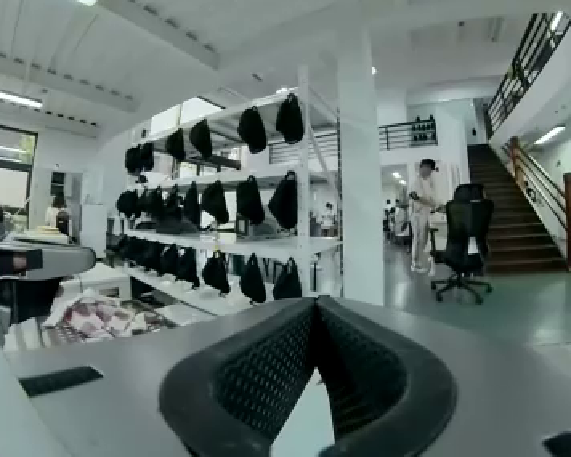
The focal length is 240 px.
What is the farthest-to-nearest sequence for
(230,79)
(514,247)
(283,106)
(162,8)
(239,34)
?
(514,247) > (230,79) > (239,34) > (162,8) > (283,106)

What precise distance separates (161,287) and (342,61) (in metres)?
2.133

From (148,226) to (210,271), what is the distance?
1.166 metres

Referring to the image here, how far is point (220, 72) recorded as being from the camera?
211.5cm

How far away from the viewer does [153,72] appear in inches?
94.06

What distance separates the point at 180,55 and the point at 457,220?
297.9cm

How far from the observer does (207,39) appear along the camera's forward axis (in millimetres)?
1855

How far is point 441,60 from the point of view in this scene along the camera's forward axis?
427.4 cm

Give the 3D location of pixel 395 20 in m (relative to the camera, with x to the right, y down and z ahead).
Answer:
(0.748, -1.457, 1.204)

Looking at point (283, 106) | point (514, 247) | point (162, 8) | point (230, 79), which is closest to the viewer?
point (283, 106)

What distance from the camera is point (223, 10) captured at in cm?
149.3

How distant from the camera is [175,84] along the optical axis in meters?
2.591

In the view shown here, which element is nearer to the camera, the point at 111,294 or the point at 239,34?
the point at 111,294

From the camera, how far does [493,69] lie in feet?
12.103

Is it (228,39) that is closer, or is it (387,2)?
(387,2)

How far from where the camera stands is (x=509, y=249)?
2.573 m

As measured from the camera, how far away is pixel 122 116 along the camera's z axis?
3304 mm

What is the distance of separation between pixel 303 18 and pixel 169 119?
4.535 metres

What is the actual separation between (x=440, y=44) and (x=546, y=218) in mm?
4857

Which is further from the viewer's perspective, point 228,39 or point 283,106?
point 228,39

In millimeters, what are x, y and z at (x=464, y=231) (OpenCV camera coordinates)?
(1604, 91, 1872)

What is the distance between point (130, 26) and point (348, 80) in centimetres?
180.5

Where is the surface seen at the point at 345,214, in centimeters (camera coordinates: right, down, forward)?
(37.5, -8.4, 149.6)
